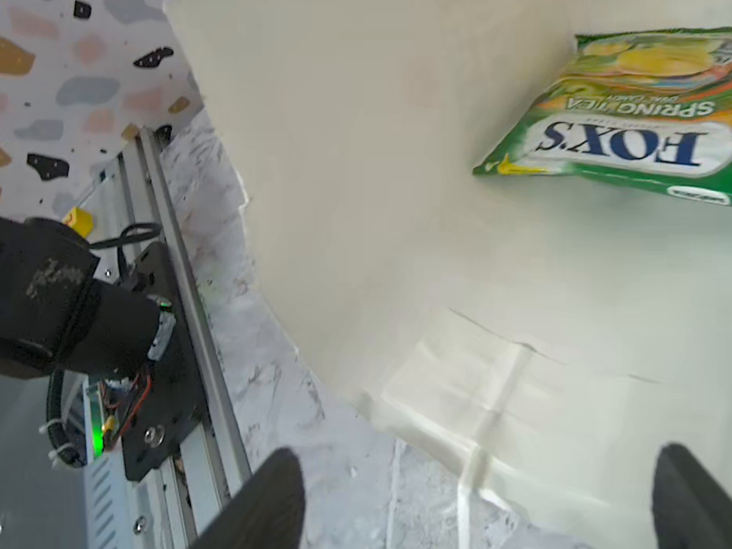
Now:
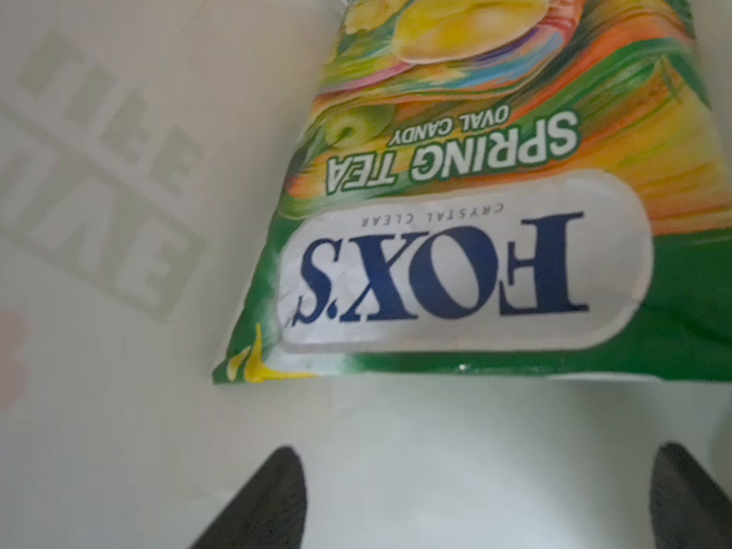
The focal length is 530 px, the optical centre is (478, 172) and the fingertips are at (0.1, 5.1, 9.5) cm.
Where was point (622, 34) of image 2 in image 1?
out of view
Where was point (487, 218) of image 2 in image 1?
[657, 129]
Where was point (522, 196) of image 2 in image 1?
[677, 125]
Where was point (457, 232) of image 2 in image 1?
[640, 130]
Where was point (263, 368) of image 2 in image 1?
[511, 166]
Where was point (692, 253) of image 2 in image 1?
out of view
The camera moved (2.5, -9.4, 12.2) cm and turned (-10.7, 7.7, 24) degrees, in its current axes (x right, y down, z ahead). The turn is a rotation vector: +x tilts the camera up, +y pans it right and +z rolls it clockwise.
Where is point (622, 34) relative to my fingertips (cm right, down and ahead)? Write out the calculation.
In image 1: out of view, so can't triangulate
Estimated depth ≈ 13.5 cm
Right of the camera ≈ 3.7 cm
Down from the camera ≈ -3.3 cm
Offset = (right, down, depth) - fingertips = (3.7, -3.3, 13.5) - (0.1, 5.1, 9.5) = (3.6, -8.4, 4.0) cm
Is that point where the fingertips would close? no
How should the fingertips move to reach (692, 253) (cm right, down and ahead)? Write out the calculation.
In image 1: out of view, so can't triangulate
Estimated depth ≈ 10.9 cm
Right of the camera ≈ 4.4 cm
Down from the camera ≈ 1.5 cm
Offset = (right, down, depth) - fingertips = (4.4, 1.5, 10.9) - (0.1, 5.1, 9.5) = (4.3, -3.6, 1.4) cm
Is that point where the fingertips would close? no
